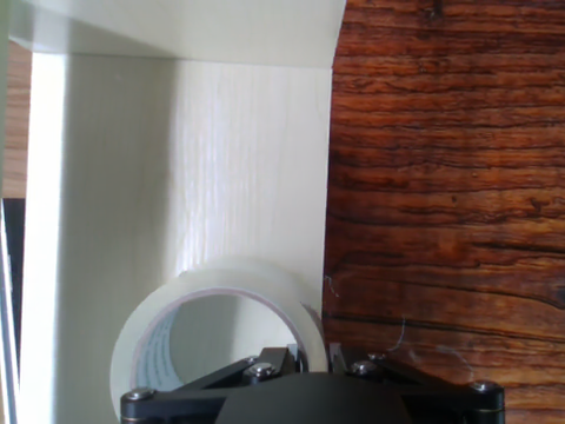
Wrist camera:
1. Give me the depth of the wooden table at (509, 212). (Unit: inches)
About 21.8 in.
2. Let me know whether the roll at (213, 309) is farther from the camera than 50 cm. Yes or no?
no
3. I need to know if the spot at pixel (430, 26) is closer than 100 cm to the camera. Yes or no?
yes
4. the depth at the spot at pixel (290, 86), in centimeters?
30.1 cm, roughly.
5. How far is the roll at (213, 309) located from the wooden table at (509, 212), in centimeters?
Best guess: 37.7 cm.
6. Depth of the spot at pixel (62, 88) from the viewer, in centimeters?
The spot at pixel (62, 88) sits about 30.6 cm away.
